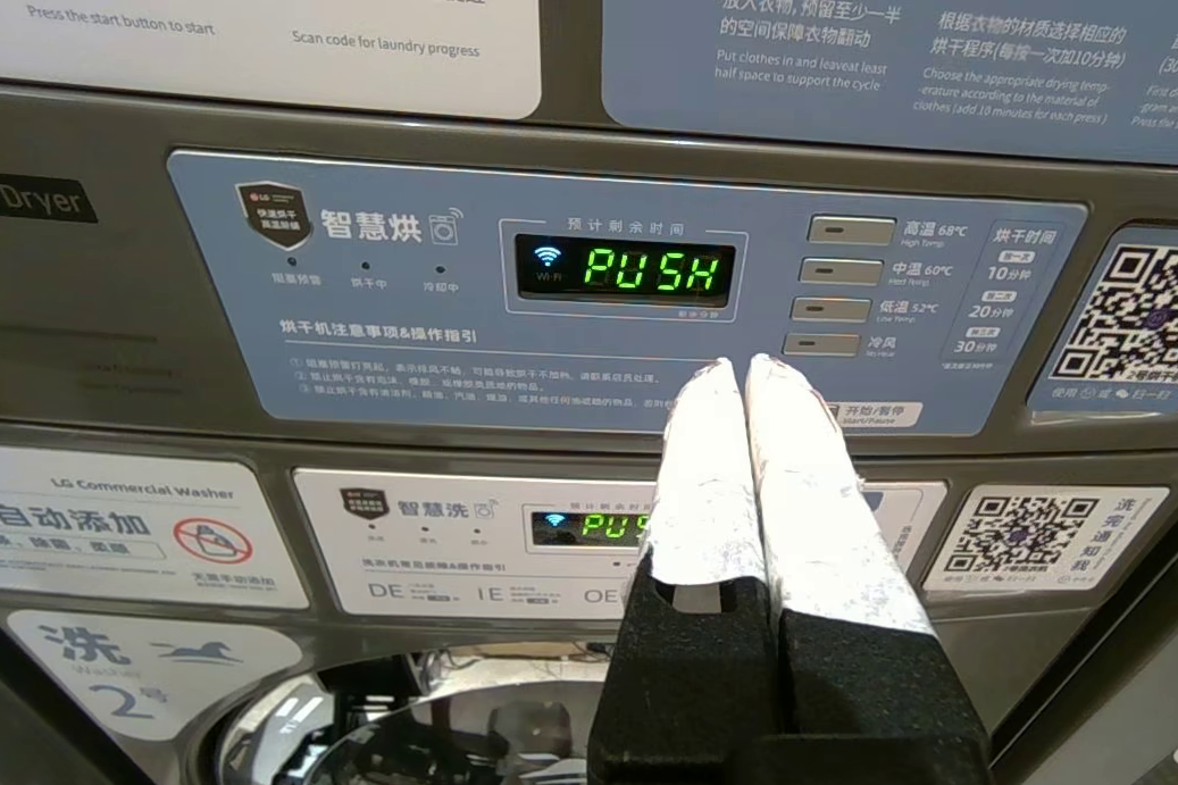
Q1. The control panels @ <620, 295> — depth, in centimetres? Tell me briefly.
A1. In this image, the depth of the control panels @ <620, 295> is roughly 24.5 centimetres.

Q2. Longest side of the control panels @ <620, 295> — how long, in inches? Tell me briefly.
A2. Judging from the image, the control panels @ <620, 295> is about 11.1 inches long.

